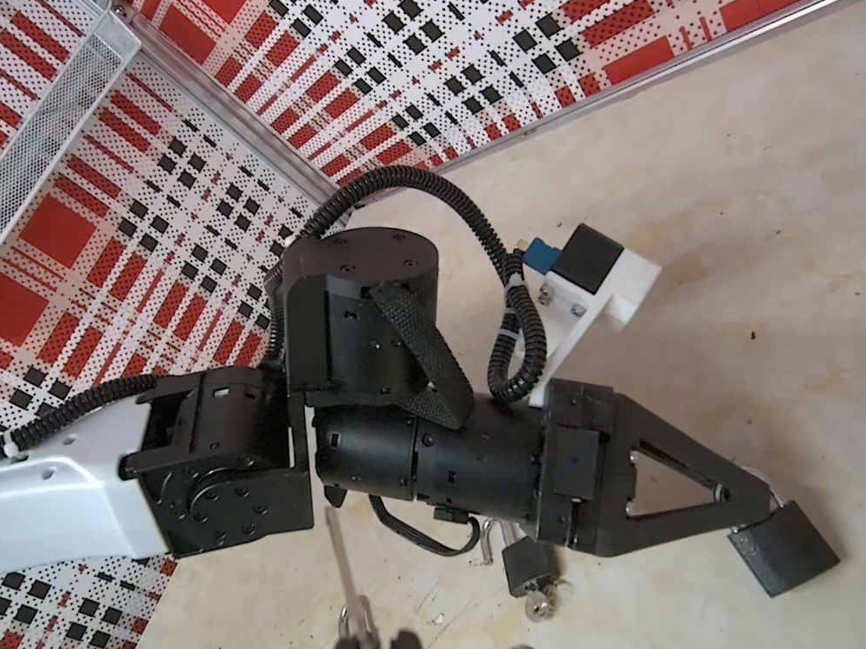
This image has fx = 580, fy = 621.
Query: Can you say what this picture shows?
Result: A black and white robot arm reaches over a pale, marbled surface next to red, black and white plaid panels, with a padlock at its gripper and another lying nearby.
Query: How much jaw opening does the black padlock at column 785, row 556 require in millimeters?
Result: 32
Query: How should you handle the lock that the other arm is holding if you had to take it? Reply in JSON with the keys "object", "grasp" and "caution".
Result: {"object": "black padlock", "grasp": "grip the solid body firmly by its flat sides", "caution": "wait until you have a secure hold before the other gripper lets go of the shackle"}
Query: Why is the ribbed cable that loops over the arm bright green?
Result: The ribbed cable looping over the arm is actually black, not green.
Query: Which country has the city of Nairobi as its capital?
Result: Nairobi is the capital of Kenya.
